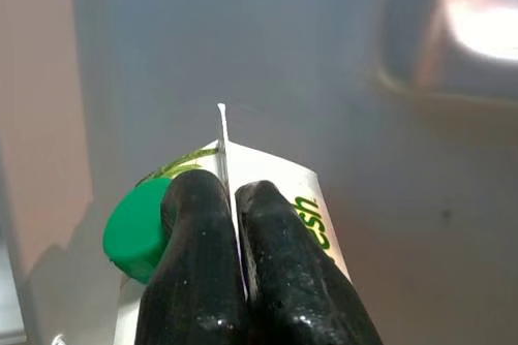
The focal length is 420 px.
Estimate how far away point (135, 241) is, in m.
0.10
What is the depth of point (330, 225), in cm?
12.9
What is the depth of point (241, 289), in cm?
6.3
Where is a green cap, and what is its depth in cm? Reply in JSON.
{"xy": [140, 231], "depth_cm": 10.5}
